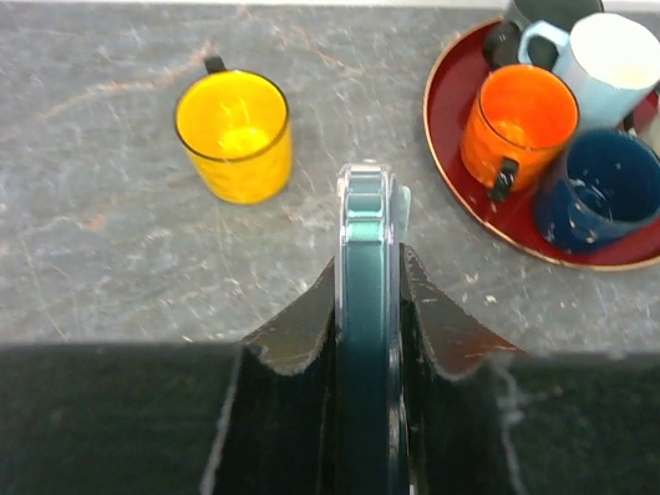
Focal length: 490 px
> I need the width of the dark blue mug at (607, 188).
8.1 cm
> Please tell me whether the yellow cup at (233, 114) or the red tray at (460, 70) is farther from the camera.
the red tray
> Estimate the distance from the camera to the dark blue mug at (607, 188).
44.3 cm
